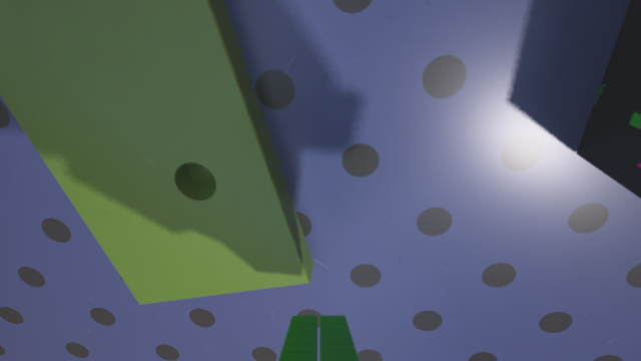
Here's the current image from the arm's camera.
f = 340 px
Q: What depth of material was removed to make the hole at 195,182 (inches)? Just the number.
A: 0.4
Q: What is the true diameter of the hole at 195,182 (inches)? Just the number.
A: 0.6
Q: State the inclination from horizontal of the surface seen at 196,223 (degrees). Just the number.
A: 0
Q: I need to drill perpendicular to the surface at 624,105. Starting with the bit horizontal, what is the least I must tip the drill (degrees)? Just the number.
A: 0
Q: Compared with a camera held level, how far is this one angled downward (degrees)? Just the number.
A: 62
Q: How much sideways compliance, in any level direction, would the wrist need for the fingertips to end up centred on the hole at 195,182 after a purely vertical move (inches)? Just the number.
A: 2.4
